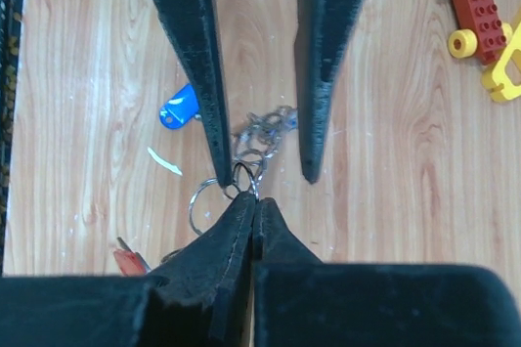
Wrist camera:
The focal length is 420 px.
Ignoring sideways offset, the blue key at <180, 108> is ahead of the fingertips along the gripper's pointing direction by 161 mm.
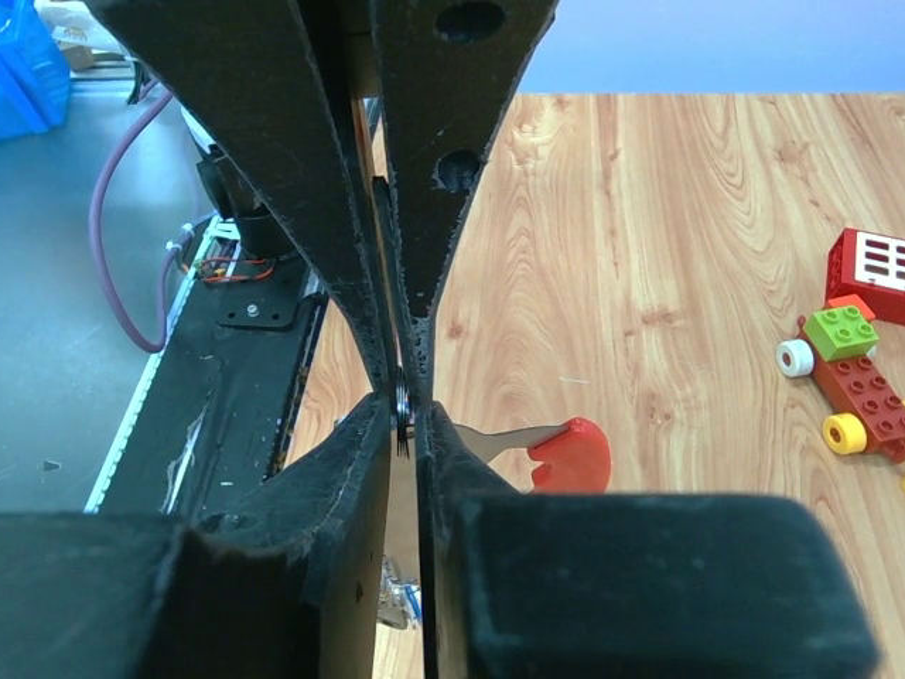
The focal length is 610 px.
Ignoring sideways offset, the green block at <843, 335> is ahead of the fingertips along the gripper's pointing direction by 191 mm.
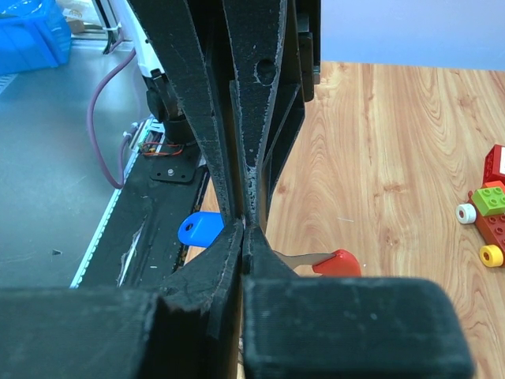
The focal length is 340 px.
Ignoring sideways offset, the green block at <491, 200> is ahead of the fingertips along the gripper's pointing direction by 185 mm.
